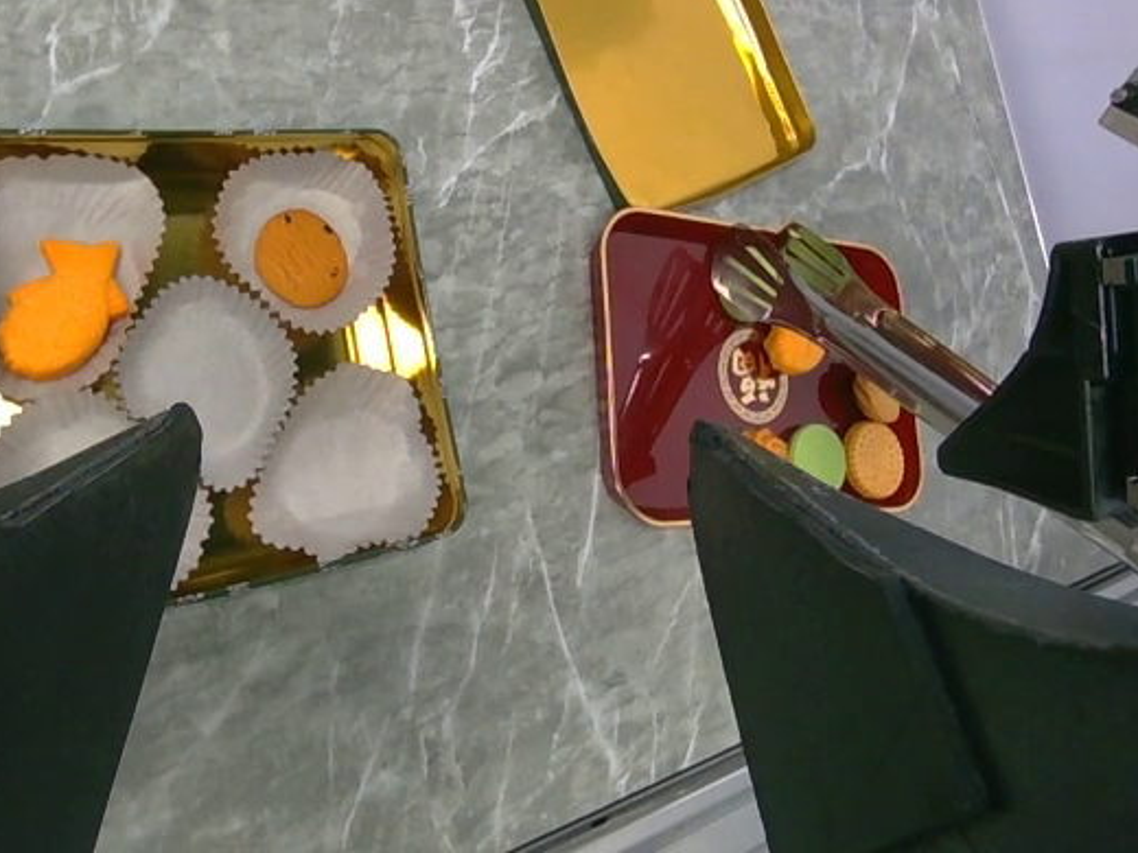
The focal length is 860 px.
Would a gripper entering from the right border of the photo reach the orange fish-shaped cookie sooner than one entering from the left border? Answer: No.
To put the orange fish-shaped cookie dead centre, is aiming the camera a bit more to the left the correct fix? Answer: Yes.
